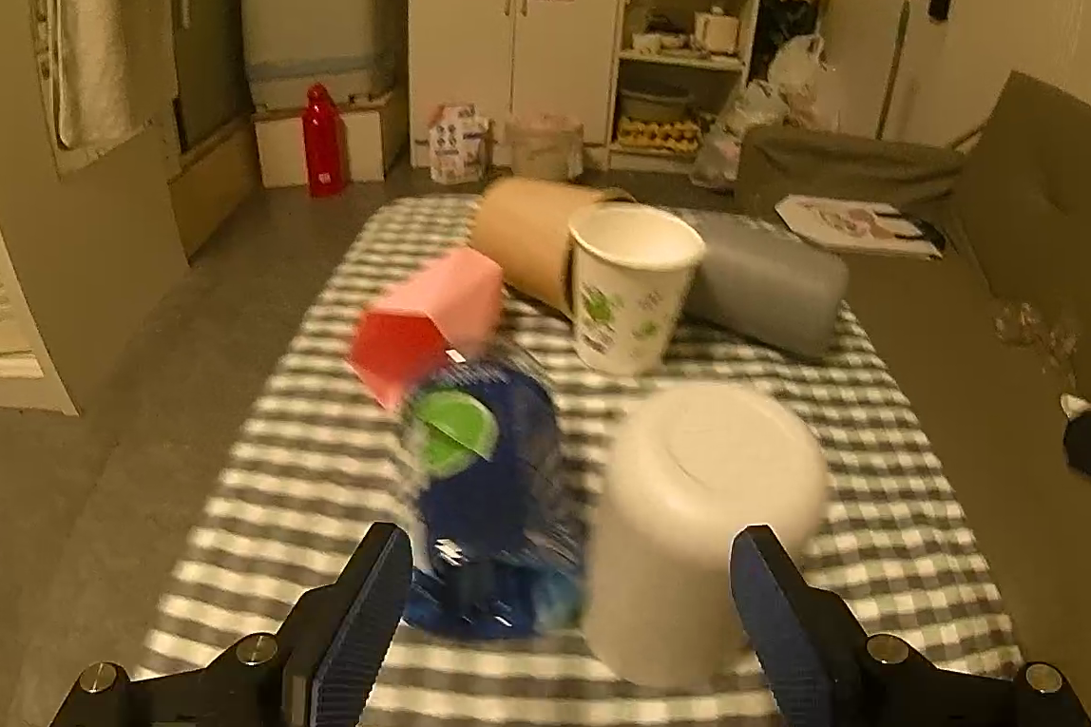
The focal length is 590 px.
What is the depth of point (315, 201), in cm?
175.7
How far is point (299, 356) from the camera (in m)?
0.338
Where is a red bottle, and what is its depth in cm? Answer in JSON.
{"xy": [324, 134], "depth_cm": 169.1}
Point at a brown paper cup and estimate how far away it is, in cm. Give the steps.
Position in the image: (520, 228)
Edges: (510, 285), (563, 184)
Apparent span = √((563 − 510)² + (285 − 184)²) = 114 px
True span ≈ 7.4 cm
Depth = focal length × true span ÷ apparent span = 590 × 7.4 ÷ 114 = 38.3 cm
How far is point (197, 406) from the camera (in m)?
0.997
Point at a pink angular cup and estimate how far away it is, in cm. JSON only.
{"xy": [446, 305], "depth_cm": 28.6}
